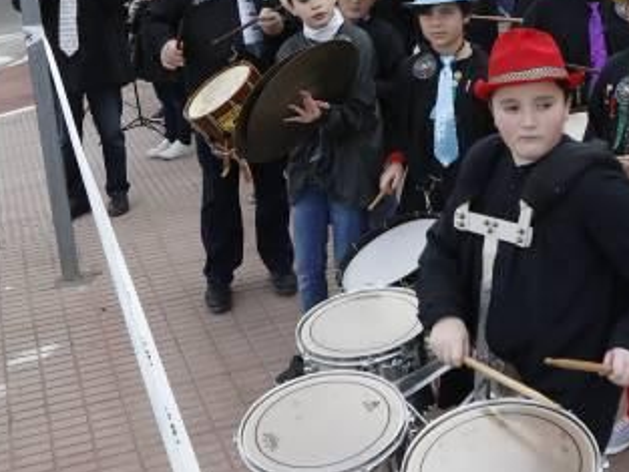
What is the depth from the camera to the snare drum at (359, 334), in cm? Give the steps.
Edges: (295, 334), (422, 334)
Physical span parallel to the image plane ~ 38.5 cm
Span in pixels = 422 - 295 = 127 px
Focal length ~ 1130 px
Depth = focal length * physical span / span in pixels = 1130 * 38.5 / 127 = 342.6 cm
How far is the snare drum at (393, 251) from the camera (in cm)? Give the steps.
Edges: (342, 277), (433, 224)
Physical span parallel to the image plane ~ 38.6 cm
Span in pixels = sqrt((433 - 342)**2 + (277 - 224)**2) = 105 px
Depth = focal length * physical span / span in pixels = 1130 * 38.6 / 105 = 415.4 cm
